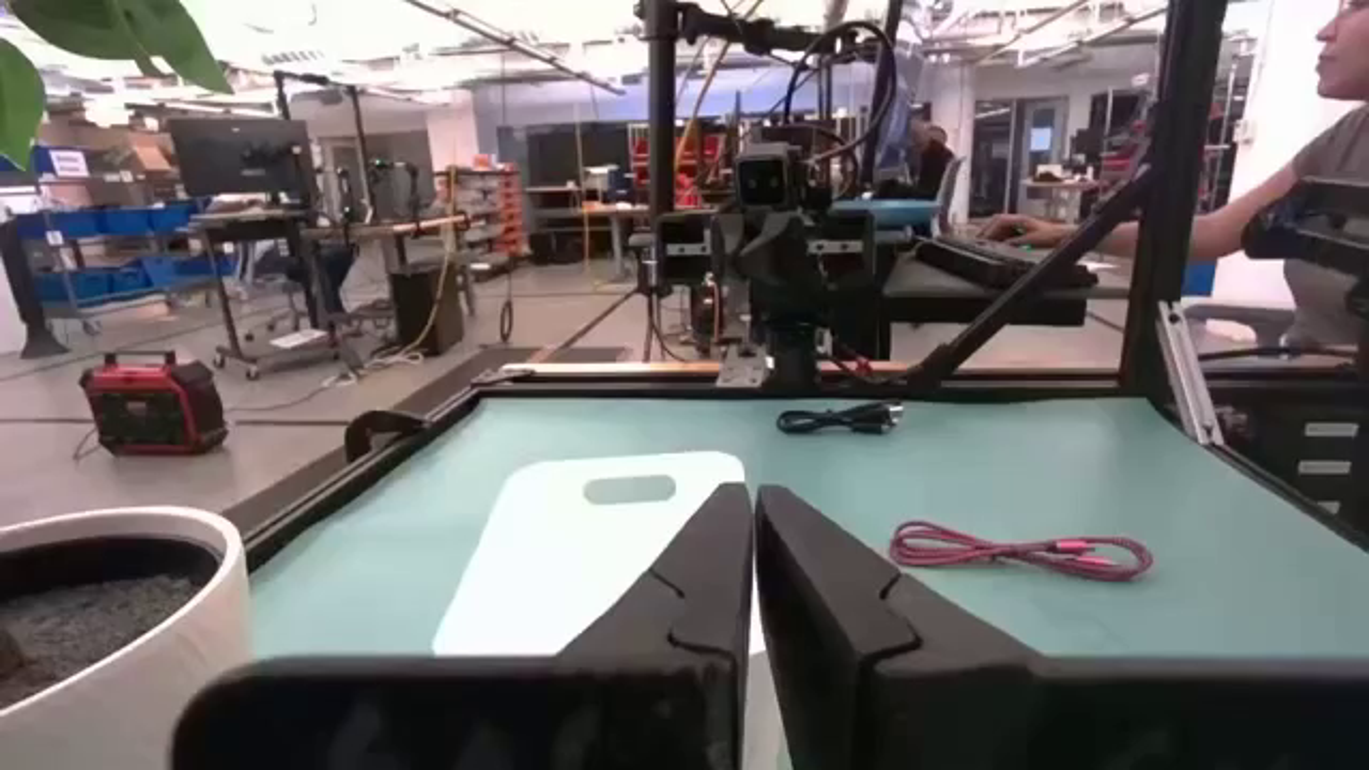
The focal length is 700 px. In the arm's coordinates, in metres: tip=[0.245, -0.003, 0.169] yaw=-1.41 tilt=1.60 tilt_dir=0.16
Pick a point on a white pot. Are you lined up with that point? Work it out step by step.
White pot: pixel (97, 724)
Spot straight below the gripper: below the picture
Error right in the picture ≈ -0.159 m
Error up in the picture ≈ 0.036 m
Picture right, in the arm's axes = (cos(yaw), sin(yaw)) = (cos(-1.41), sin(-1.41)) = (0.160, -0.987)
Picture up, in the arm's axes = (-sin(yaw), cos(yaw)) = (0.987, 0.160)
Move = error right × picture right + error up × picture up = -0.159 × (0.160, -0.987) + 0.036 × (0.987, 0.160) = (0.010, 0.163) m
Goal = tip + move = (0.245, -0.003) + (0.010, 0.163) = (0.255, 0.160) m
Distance to move = √(0.010² + 0.163²) = 0.163 m
Lined up (within 0.02 m)? 0.163 ≥ 0.02, so no
